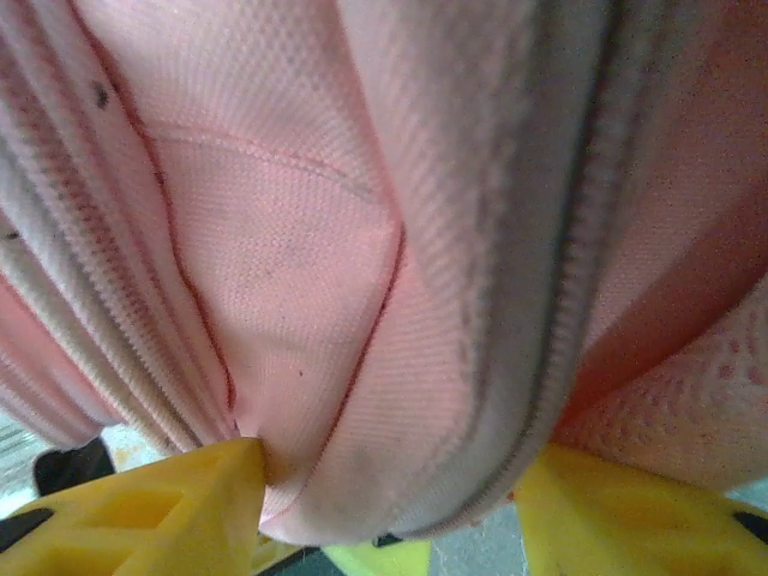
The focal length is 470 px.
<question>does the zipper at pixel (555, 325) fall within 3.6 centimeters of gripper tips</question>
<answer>No</answer>
